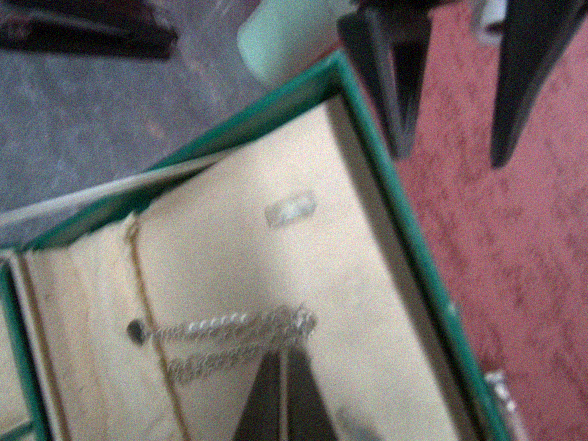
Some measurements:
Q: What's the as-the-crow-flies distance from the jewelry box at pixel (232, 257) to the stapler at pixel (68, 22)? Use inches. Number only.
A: 9.2
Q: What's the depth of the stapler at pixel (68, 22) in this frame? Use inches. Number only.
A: 8.0
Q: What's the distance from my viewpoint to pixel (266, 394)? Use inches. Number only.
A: 3.0
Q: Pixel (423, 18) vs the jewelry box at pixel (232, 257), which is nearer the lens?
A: jewelry box at pixel (232, 257)
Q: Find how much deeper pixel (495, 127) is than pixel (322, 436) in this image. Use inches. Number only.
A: 2.2
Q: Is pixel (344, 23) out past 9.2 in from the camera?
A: no
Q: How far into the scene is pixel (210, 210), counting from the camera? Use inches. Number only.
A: 4.8
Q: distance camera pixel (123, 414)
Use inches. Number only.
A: 5.0
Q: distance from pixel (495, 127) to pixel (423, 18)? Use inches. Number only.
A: 3.1
